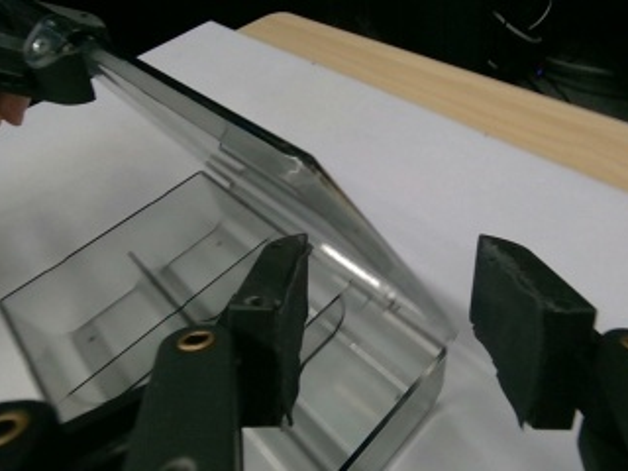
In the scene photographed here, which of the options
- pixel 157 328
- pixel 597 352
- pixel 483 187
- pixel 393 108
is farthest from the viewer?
pixel 393 108

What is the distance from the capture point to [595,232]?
229mm

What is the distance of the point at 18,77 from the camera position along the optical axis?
0.590ft

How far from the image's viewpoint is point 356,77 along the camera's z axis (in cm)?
43.2

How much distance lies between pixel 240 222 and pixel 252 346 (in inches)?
8.11

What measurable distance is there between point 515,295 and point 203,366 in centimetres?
5.5

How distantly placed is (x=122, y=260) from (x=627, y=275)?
0.277m

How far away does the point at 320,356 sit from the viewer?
0.215 m

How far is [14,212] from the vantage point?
0.359 metres

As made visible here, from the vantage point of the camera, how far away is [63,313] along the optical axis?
0.248 m

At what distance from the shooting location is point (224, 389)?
0.188 ft

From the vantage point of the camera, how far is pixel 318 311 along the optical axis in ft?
0.744

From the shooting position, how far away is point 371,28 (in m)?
1.341

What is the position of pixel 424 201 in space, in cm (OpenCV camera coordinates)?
(7.2, -2.2, 27.2)

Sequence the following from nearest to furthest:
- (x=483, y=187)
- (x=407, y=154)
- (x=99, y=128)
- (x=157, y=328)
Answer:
(x=157, y=328)
(x=483, y=187)
(x=407, y=154)
(x=99, y=128)

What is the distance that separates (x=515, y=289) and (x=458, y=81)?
1.205ft

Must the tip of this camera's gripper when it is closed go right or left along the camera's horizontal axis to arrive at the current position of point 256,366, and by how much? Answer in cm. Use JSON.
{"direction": "left", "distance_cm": 2.8}

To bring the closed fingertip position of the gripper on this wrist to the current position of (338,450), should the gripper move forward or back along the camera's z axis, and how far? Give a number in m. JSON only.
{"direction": "forward", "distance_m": 0.073}

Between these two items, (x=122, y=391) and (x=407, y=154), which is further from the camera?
(x=407, y=154)

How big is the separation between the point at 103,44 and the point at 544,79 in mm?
1582

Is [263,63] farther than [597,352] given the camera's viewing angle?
Yes

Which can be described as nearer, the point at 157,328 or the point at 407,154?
the point at 157,328

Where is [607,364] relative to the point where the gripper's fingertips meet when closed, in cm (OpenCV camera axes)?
(2.5, 1.3, -5.2)

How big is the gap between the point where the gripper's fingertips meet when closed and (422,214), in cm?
16.3

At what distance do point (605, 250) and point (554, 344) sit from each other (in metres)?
0.196

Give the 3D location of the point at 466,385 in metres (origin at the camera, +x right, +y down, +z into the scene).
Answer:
(0.070, 0.069, 0.191)

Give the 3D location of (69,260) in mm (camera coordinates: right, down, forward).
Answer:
(-128, 13, 235)
